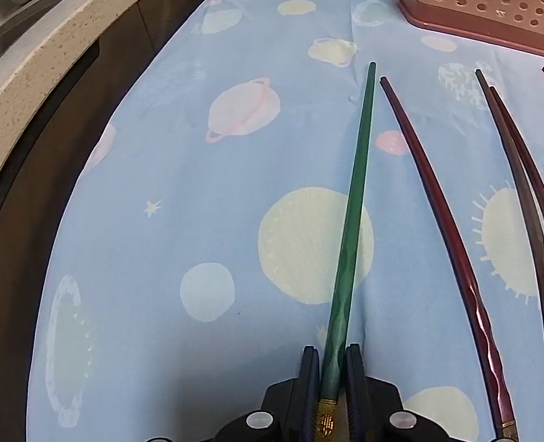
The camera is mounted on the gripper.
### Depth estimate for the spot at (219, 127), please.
185 millimeters

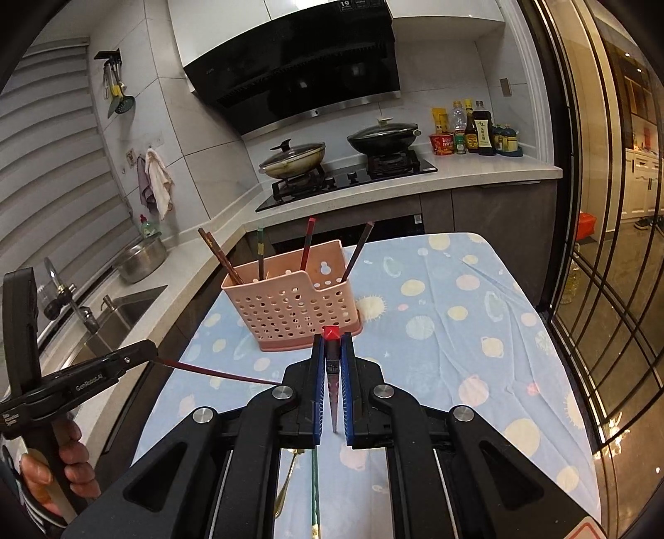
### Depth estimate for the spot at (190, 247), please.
935 millimeters

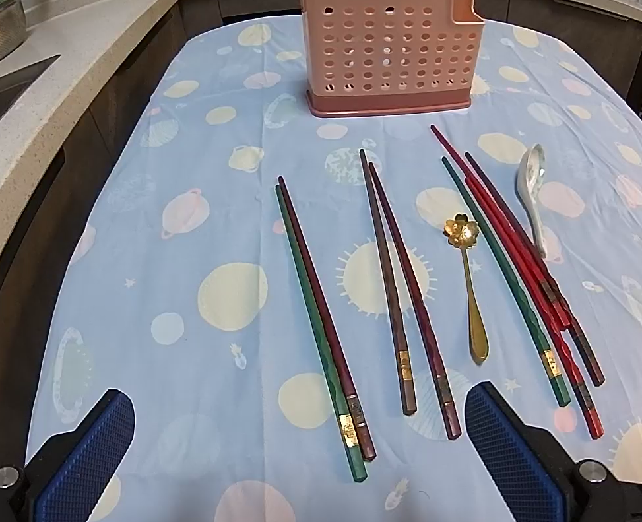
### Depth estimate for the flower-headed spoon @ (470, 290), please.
274 millimeters

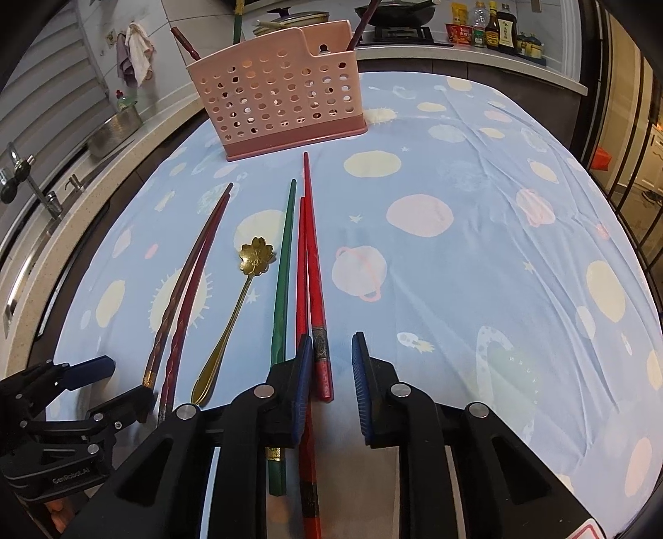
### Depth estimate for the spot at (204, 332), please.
153 millimeters

